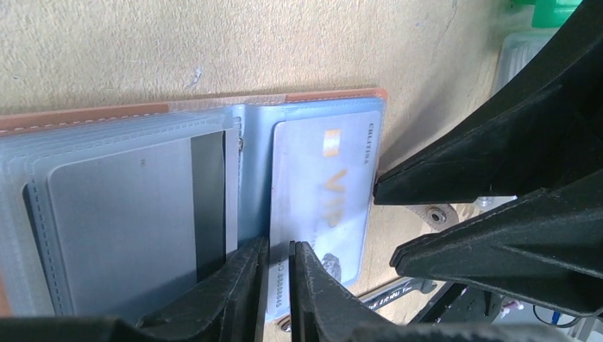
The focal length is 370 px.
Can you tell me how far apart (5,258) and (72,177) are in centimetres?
2.9

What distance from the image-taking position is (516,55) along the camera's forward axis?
0.25 m

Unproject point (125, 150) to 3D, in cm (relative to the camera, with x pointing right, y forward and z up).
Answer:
(-4.1, 8.6, 0.5)

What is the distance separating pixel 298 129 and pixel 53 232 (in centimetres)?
8.2

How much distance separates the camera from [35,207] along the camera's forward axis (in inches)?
2.99

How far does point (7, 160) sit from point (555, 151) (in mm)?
201

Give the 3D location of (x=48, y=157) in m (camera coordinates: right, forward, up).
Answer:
(-0.052, 0.076, 0.003)

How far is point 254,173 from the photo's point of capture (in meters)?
0.13

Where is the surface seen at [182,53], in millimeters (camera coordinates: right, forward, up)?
(-35, 110, 35)

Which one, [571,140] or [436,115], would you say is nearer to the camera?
[571,140]

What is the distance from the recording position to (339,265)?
177 millimetres

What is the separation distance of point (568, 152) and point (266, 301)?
147 millimetres

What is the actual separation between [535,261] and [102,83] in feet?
0.53

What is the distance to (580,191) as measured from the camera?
0.401 feet

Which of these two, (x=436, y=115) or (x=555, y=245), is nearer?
(x=555, y=245)

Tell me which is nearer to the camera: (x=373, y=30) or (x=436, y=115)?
(x=373, y=30)

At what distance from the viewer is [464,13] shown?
0.21m

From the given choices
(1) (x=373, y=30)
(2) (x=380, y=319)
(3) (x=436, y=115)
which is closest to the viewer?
(2) (x=380, y=319)

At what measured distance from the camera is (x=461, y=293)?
1.160ft

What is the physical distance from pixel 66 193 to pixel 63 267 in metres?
0.02

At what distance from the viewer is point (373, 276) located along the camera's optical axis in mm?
232

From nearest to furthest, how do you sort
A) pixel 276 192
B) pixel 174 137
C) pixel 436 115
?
pixel 174 137
pixel 276 192
pixel 436 115

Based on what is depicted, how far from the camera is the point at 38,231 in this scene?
0.08 metres
